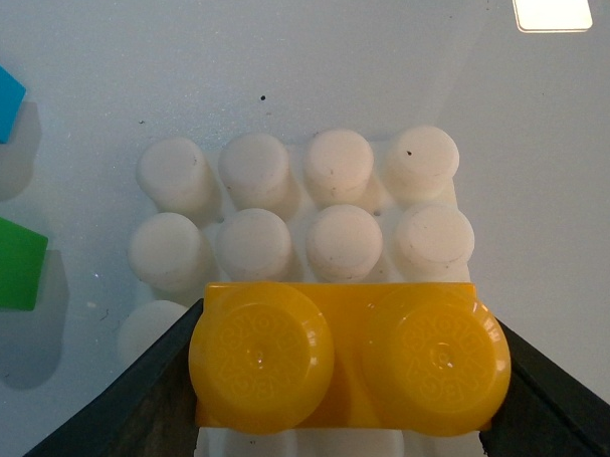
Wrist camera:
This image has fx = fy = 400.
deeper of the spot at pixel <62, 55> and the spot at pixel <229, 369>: spot at pixel <62, 55>
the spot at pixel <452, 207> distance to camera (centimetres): 14
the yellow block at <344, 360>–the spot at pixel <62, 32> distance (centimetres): 23
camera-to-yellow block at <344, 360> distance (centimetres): 8
